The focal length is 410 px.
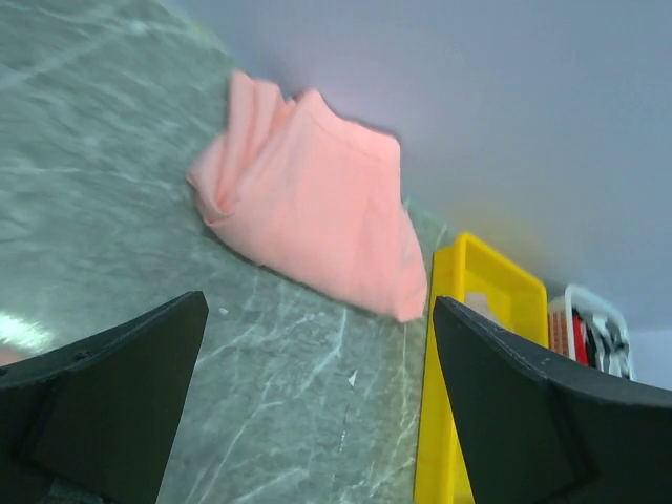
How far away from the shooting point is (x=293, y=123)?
1.501ft

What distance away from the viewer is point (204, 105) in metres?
0.43

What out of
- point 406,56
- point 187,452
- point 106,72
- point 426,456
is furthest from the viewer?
point 426,456

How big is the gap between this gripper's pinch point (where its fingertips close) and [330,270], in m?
0.30

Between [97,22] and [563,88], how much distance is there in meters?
0.46

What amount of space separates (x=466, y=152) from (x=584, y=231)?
0.24 metres

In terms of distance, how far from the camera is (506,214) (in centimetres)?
61.7

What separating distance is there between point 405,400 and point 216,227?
0.33 meters

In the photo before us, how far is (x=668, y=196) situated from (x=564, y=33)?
0.28m

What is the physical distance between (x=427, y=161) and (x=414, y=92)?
11.3 cm

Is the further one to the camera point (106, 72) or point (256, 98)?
point (256, 98)

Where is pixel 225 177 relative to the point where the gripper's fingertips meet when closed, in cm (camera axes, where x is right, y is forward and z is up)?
(-9.9, 24.4, 9.1)

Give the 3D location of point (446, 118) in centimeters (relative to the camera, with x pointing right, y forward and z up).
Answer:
(13.3, 48.6, 16.2)

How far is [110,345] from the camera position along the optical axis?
93 millimetres

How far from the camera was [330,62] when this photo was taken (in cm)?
45.7

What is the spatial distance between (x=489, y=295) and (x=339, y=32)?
0.48 m

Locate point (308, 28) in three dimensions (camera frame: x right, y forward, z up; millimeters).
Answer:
(-28, 428, 237)

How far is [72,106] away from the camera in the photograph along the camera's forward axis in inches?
13.88

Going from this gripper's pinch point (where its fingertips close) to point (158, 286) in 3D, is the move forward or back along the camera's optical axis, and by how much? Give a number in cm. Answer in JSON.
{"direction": "forward", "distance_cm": 21.7}

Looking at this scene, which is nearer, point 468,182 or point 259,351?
point 259,351

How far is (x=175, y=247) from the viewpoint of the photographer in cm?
38.3

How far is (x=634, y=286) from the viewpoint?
2.317 feet

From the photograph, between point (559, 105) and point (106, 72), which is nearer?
point (106, 72)

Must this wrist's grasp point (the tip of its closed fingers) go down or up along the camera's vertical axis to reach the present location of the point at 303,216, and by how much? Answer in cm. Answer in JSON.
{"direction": "up", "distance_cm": 5.8}

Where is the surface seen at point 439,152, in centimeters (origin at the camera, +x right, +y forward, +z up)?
(13.8, 53.8, 13.4)

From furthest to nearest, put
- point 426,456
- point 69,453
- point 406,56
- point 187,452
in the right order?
point 426,456 → point 406,56 → point 187,452 → point 69,453

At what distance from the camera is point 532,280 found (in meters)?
0.69
